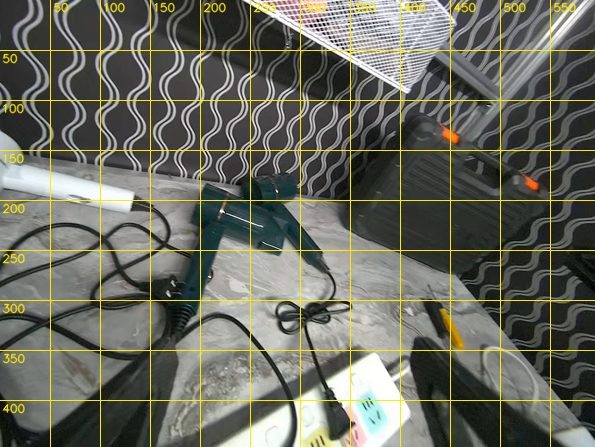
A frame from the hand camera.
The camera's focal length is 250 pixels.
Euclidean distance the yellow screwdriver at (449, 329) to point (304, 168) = 45.3 centimetres
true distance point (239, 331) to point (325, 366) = 12.9 centimetres
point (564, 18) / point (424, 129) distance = 47.6 centimetres
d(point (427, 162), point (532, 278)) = 42.4 centimetres
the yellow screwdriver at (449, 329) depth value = 51.0 centimetres
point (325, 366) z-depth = 35.6 centimetres
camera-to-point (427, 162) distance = 48.9 centimetres
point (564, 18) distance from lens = 55.5 centimetres
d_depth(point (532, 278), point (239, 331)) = 29.4 centimetres
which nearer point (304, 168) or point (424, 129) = point (424, 129)
